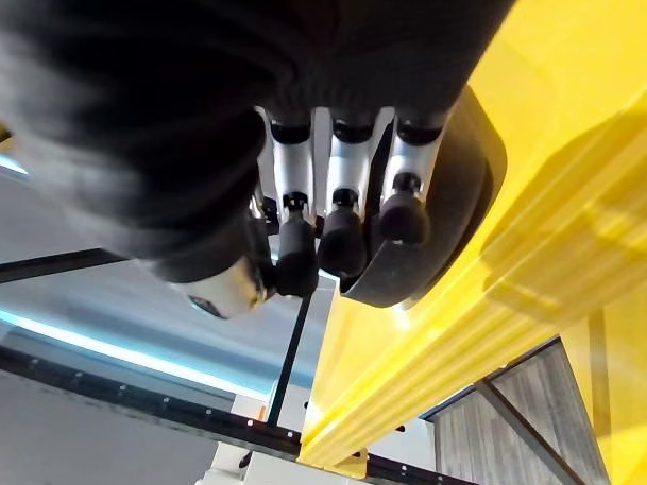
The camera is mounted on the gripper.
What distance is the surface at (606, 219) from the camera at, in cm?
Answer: 10.6
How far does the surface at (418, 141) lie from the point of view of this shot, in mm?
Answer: 104
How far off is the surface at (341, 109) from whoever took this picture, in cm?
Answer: 8.4
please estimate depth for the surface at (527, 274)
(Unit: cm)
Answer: 12.5
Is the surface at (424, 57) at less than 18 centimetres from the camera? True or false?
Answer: true
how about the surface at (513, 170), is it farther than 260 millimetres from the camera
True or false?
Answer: false
